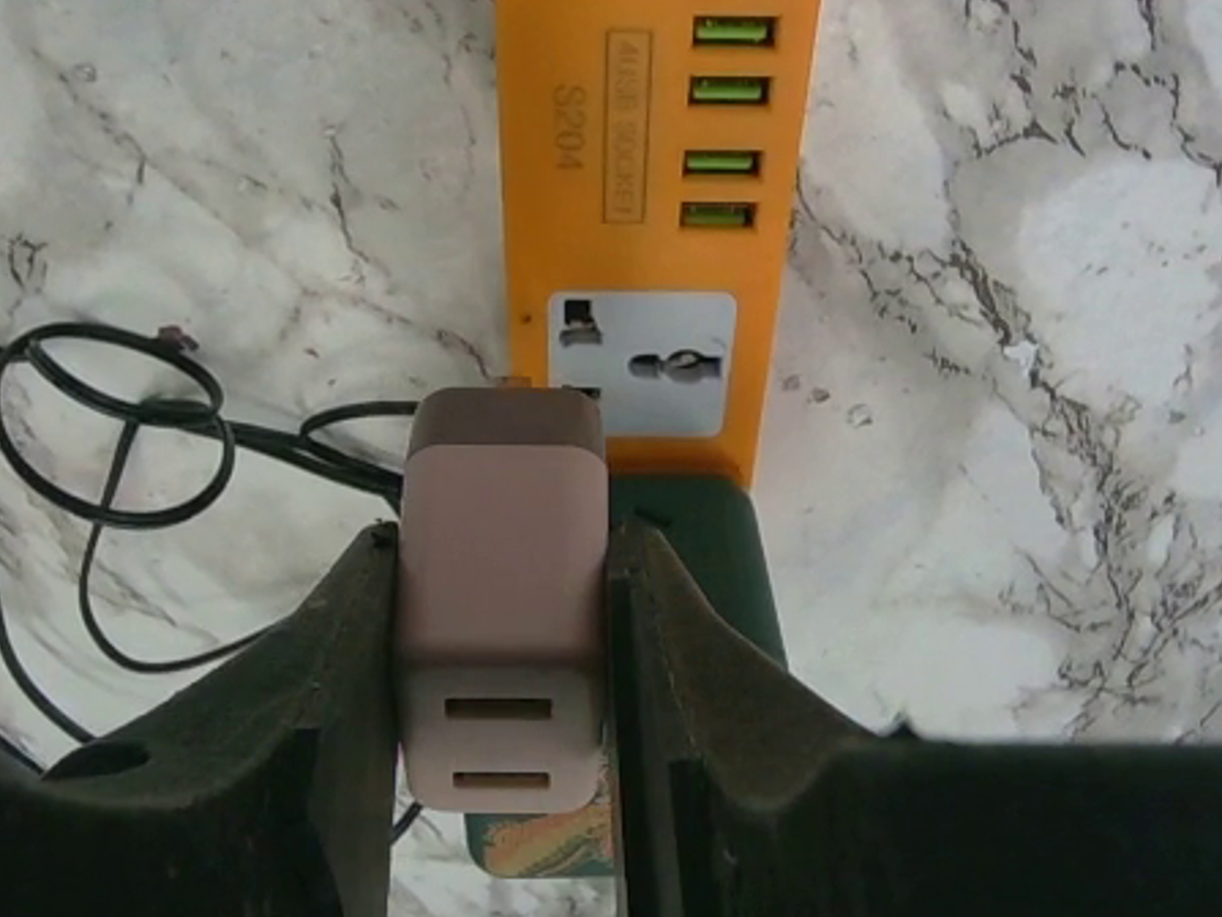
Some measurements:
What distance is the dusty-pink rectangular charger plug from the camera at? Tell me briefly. The z-distance from the camera to the dusty-pink rectangular charger plug is 131 mm.
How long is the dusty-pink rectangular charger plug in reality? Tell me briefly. Lengthwise, the dusty-pink rectangular charger plug comes in at around 55 mm.
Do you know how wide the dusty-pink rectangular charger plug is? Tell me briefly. The dusty-pink rectangular charger plug is roughly 24 mm across.
